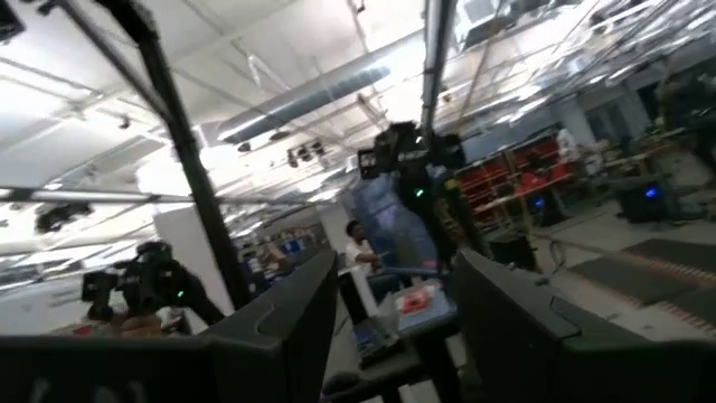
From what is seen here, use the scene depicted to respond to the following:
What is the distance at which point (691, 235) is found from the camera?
136.61 inches

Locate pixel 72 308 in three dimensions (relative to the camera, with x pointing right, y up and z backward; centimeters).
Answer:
(-346.0, -125.2, -424.6)

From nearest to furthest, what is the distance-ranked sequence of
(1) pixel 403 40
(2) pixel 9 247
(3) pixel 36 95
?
(3) pixel 36 95 → (1) pixel 403 40 → (2) pixel 9 247

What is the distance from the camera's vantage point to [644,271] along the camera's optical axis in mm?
3164

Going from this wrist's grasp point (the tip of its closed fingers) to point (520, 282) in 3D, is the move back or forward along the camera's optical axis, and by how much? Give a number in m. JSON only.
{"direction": "back", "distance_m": 0.029}

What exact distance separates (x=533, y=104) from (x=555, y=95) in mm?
286

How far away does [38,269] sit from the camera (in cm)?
426.5

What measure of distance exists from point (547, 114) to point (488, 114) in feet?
2.548

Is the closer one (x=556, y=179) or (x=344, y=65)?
(x=344, y=65)

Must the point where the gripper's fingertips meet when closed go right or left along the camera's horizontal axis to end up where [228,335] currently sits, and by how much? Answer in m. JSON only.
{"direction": "left", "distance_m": 0.032}

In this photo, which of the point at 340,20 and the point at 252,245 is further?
the point at 252,245

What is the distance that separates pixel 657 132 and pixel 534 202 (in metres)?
1.537

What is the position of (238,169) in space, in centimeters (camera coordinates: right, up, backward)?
(-165.8, 44.6, -481.7)

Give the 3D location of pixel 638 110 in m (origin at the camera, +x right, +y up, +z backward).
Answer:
(3.381, 1.140, -4.394)

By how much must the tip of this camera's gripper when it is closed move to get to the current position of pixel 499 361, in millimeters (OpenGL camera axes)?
(19, -15, 32)

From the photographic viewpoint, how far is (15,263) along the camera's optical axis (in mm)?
4196

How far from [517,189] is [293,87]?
3.138 meters

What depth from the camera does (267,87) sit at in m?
3.616

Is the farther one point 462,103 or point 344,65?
point 462,103

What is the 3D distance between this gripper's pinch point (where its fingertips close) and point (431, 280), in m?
1.431

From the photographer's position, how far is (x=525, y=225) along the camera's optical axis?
4.787 metres

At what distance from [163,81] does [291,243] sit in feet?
14.264

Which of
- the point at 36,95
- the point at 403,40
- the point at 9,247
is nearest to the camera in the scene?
the point at 36,95

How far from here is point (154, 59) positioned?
2.249ft

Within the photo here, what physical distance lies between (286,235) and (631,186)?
4.344m

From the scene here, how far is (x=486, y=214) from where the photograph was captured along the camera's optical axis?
191.60 inches

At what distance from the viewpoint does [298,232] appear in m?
4.961
